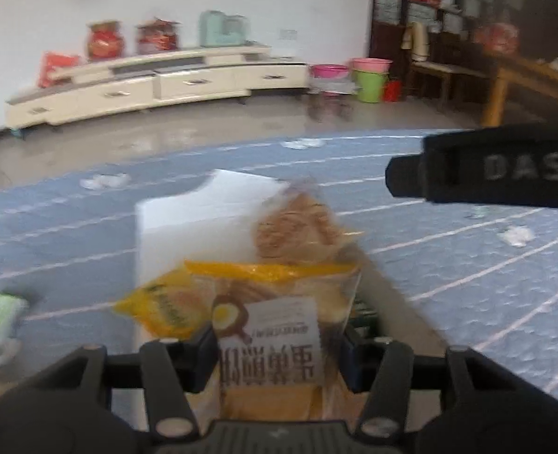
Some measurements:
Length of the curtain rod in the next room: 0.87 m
What's the range from the camera to the point at 92,1? In metres, please. A rough figure will do.
=> 1.7 metres.
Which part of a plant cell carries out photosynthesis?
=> The chloroplast.
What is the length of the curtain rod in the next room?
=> 0.87 m.
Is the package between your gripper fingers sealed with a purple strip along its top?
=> No, its top strip is yellow-orange.
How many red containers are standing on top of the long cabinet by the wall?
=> Two.
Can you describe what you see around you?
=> My black gripper is around a clear snack package with a yellow-orange top, above an open white box holding other packaged food. The box sits on a blue-grey surface with pale lines. Behind it are a low cream cabinet against a white wall, some colourful buckets and wooden furniture.
What distance separates the yellow packet located at 163,307 from the camera? In metres, please. A rough figure will do.
=> Roughly 0.2 metres from the viewpoint.
